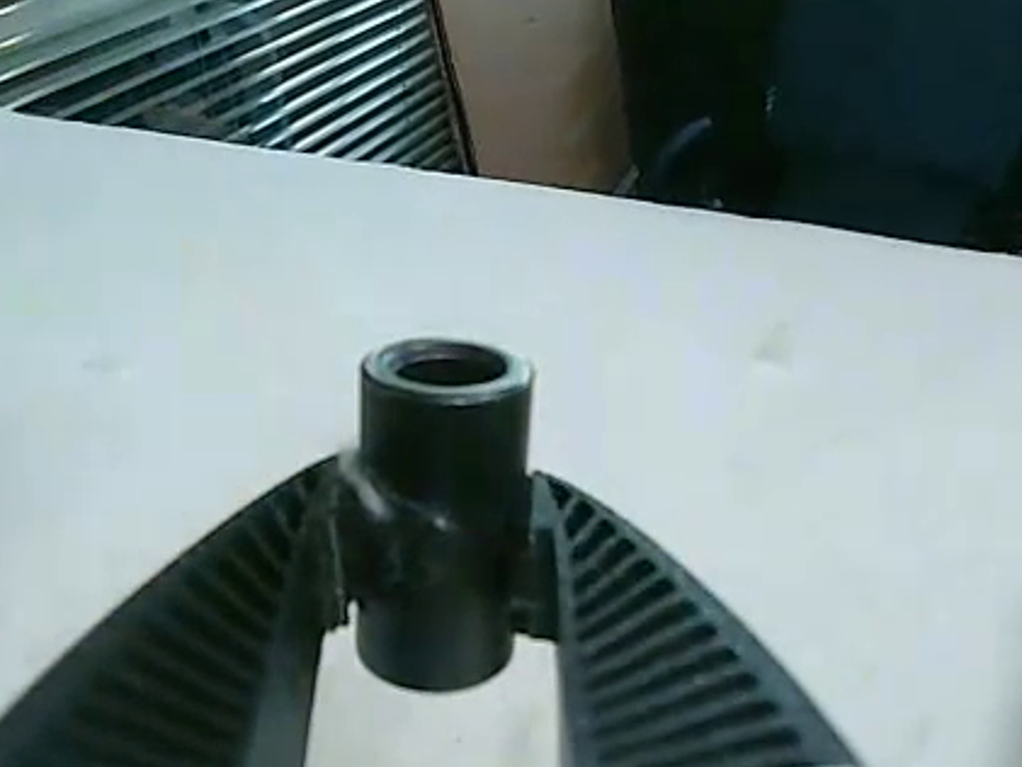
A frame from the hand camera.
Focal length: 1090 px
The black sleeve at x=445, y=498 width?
0.9 inches

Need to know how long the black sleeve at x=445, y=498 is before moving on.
1.6 inches

